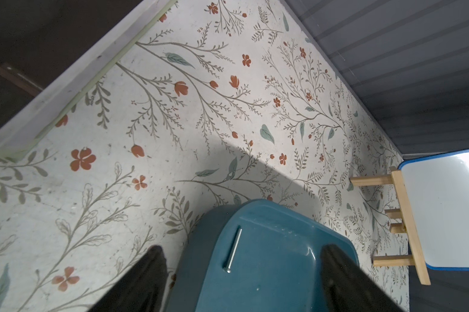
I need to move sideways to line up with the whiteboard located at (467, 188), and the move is 38 centimeters to the right.
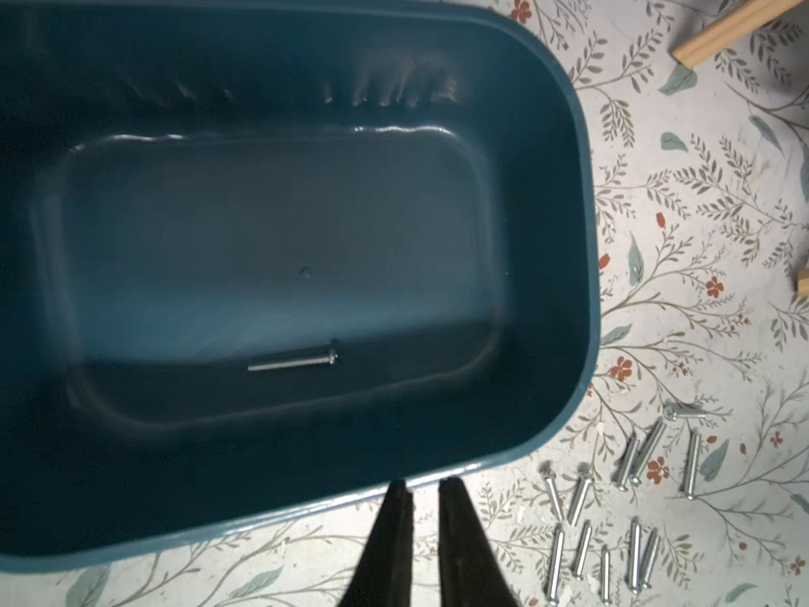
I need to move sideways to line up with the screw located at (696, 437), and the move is 19 centimeters to the right.
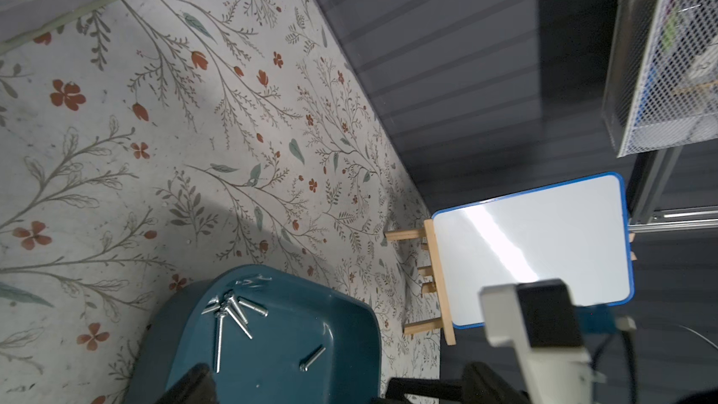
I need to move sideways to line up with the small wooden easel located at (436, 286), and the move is 17 centimeters to the right.
